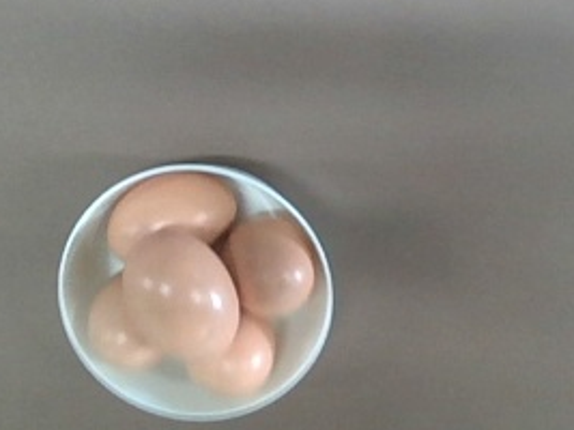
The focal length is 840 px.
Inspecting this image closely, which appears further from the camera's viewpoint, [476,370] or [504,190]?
[476,370]

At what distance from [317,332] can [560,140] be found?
5.63 inches

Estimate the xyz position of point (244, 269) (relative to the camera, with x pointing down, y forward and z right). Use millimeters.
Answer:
(23, 363, -18)

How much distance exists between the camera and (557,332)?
0.414m

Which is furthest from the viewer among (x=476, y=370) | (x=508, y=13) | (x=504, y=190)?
(x=476, y=370)

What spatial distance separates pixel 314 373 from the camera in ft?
1.398

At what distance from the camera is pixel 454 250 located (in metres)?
0.402

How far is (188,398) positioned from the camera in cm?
38.6

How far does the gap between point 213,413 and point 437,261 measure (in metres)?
0.127

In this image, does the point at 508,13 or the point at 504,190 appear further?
the point at 504,190

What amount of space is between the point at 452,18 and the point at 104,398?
257mm

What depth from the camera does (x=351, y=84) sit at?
0.378 m

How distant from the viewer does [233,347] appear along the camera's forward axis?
0.371 metres

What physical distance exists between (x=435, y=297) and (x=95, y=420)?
18.6 centimetres

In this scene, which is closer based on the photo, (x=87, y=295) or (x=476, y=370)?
(x=87, y=295)

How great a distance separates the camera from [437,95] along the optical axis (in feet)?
1.242

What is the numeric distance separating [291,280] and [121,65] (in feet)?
0.412

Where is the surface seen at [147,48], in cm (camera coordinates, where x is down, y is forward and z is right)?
(-7.6, 37.6, -6.3)

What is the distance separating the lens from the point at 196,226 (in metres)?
0.364

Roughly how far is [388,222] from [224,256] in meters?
0.082

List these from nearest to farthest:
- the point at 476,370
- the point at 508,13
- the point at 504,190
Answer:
1. the point at 508,13
2. the point at 504,190
3. the point at 476,370

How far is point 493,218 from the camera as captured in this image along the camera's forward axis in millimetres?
396

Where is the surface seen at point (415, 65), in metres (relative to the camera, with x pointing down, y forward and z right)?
(-0.068, 0.374, 0.059)
